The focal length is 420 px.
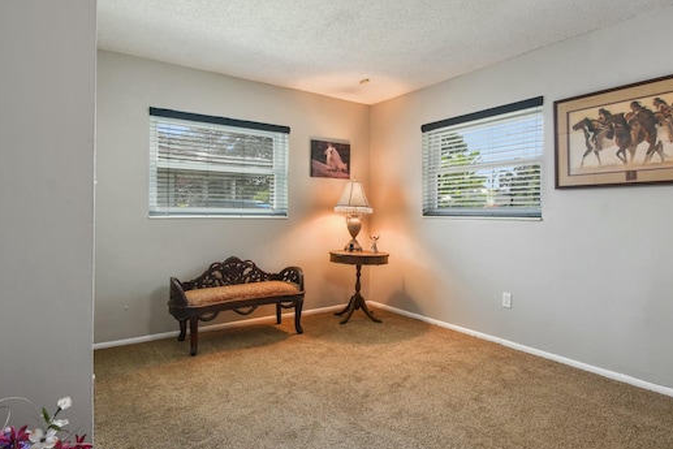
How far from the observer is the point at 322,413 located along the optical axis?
2356 millimetres

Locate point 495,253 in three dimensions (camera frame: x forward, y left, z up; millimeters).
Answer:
(3553, -1377, -244)

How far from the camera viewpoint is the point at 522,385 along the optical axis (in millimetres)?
2661

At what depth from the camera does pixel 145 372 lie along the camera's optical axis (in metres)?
2.98

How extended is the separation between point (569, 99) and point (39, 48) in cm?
315

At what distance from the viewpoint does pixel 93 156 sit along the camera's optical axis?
3.86ft

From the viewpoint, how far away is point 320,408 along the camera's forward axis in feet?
7.93

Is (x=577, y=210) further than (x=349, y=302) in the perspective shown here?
No

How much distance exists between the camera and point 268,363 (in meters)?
3.13

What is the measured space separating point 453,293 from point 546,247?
104 centimetres

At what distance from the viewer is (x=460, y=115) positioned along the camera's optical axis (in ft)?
12.6

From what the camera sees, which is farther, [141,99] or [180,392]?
[141,99]

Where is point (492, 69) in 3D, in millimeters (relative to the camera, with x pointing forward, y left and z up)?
(3537, -1378, 1366)

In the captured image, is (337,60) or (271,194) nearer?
(337,60)

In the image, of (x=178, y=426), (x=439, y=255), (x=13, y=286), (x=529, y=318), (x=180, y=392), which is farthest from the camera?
(x=439, y=255)

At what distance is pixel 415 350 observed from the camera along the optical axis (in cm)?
336

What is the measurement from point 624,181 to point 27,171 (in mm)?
3124

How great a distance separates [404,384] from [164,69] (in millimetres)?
3255

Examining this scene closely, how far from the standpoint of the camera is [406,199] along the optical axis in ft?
14.7

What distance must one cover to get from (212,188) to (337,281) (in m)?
1.72

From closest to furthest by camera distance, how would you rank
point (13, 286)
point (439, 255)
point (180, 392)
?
point (13, 286), point (180, 392), point (439, 255)

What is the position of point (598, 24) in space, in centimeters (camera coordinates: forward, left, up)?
(271, -180, 138)

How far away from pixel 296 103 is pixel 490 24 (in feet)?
7.26
